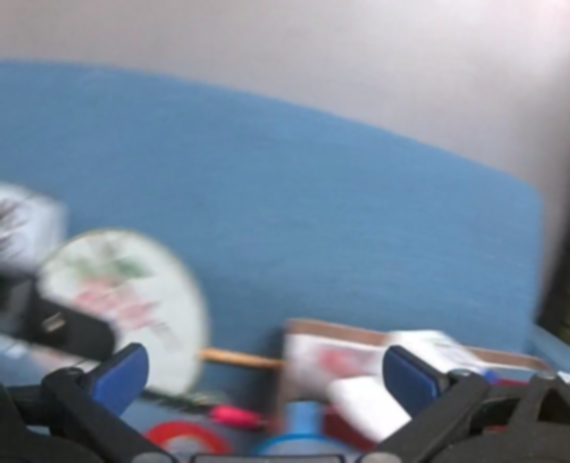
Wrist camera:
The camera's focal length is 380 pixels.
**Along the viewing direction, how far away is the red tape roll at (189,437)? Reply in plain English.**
Somewhere near 288 mm.

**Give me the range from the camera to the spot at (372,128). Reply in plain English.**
Close to 429 mm.

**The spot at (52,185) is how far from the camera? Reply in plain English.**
I'd estimate 362 mm.

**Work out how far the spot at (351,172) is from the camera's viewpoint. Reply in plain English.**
408 mm, roughly.

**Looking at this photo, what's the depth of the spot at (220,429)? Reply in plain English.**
335 mm from the camera.

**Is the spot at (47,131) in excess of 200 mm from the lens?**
yep

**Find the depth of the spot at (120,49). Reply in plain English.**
459 mm from the camera.

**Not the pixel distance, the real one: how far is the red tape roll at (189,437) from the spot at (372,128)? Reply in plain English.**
Around 367 mm.

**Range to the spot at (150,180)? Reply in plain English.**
That's 376 mm.

